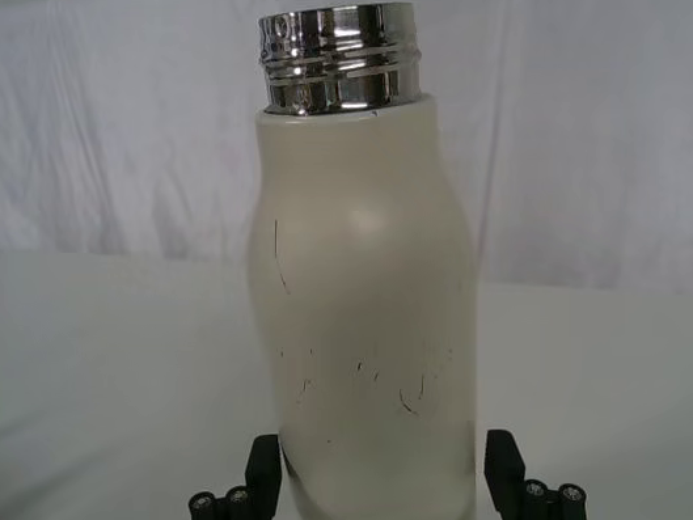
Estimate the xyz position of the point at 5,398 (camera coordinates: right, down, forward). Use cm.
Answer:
(-26.8, 10.9, 40.7)

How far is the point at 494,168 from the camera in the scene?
50.2cm

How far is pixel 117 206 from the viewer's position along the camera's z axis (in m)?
0.72

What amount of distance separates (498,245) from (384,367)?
1.410 feet

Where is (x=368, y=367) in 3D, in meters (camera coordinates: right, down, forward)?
(0.006, 0.027, 0.129)

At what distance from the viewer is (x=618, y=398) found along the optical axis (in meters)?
0.32

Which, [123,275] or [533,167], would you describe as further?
[123,275]

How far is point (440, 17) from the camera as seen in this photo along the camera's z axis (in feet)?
1.54

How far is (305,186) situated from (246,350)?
1.125 ft

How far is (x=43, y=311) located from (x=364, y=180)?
56.6 centimetres

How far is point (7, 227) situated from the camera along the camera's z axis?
826 mm

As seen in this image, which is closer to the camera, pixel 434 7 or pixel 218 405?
pixel 218 405

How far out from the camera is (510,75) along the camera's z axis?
1.530 ft

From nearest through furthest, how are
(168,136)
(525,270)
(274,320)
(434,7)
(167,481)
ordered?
(274,320)
(167,481)
(434,7)
(525,270)
(168,136)

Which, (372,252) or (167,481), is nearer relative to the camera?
(372,252)

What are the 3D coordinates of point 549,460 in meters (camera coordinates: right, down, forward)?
(0.113, 0.112, 0.279)

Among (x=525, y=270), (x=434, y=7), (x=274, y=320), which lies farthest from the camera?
(x=525, y=270)

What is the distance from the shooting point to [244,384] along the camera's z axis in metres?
0.39

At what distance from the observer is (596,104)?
1.475 feet

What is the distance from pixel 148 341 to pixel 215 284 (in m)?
0.12

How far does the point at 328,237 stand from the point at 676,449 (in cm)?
26.4

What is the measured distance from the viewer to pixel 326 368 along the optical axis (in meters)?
0.13

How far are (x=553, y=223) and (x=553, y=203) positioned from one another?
2.0 centimetres
